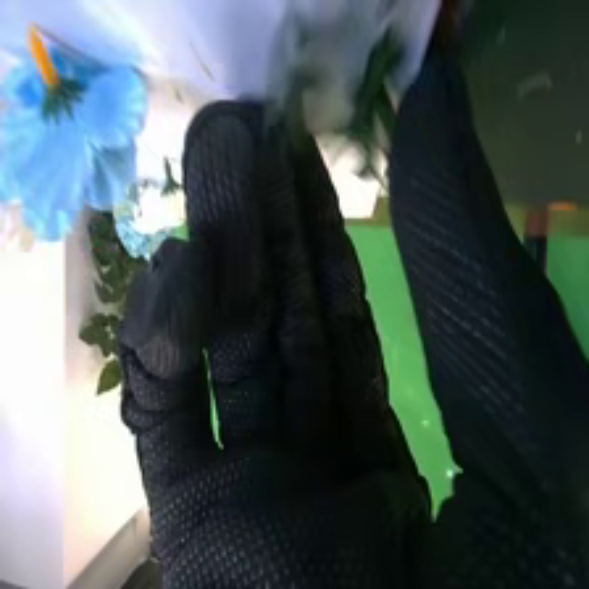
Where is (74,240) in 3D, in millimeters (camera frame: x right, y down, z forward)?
(-1876, -246, 2483)

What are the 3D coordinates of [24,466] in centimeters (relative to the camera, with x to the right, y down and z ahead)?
(-226.7, 81.6, 245.5)

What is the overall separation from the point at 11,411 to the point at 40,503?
493mm

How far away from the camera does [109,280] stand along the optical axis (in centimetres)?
265.9

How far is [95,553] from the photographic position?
9.192ft

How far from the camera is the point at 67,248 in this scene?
242.2 centimetres

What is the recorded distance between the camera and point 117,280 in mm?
2664

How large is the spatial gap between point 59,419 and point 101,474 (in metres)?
0.551

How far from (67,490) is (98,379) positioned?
1.805 ft

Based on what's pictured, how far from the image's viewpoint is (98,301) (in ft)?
8.859

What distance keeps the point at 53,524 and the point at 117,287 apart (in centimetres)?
119.8

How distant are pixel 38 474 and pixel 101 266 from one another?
1.077 meters

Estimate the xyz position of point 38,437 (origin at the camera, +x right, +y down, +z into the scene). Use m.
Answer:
(-2.153, 0.679, 2.446)

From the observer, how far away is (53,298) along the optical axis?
2.425m

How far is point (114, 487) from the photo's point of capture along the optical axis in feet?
9.772

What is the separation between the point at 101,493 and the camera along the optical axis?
2831 mm

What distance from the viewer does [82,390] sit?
2583mm

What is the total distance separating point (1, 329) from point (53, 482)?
836 millimetres
